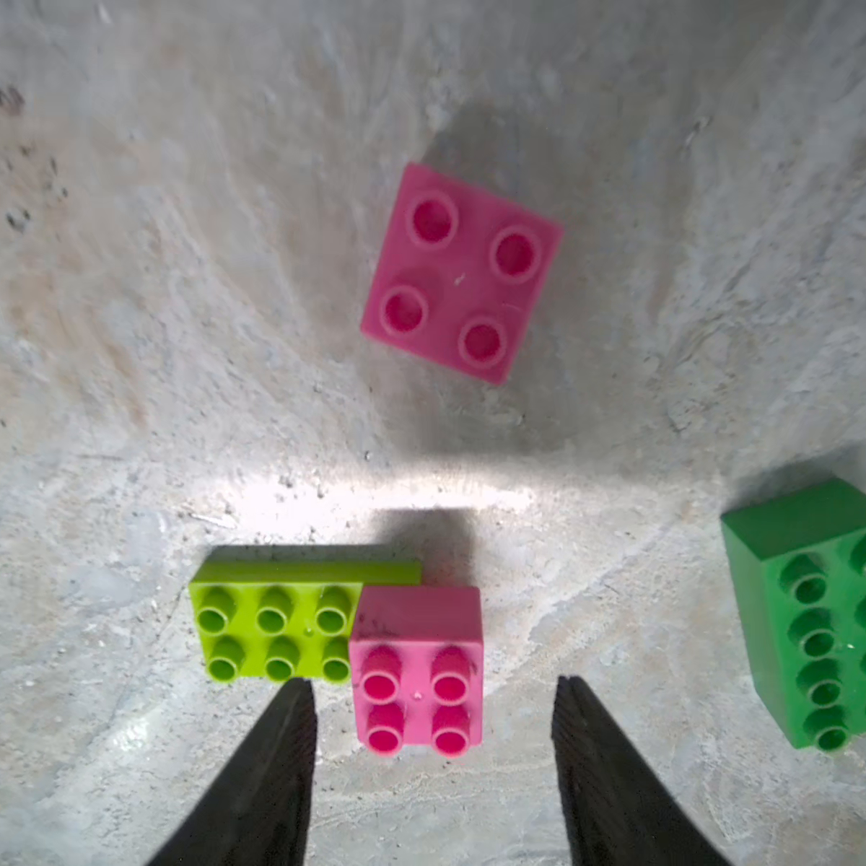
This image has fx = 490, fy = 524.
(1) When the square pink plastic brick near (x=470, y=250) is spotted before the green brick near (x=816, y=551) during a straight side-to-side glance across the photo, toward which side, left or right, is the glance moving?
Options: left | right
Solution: right
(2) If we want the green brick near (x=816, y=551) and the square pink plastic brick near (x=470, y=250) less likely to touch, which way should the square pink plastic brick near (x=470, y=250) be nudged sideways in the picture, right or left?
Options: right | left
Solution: left
